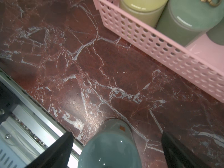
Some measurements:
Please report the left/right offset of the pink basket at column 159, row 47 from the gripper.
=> Best guess: 7.5 cm to the right.
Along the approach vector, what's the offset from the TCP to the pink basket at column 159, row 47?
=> Looks like 11.5 cm.
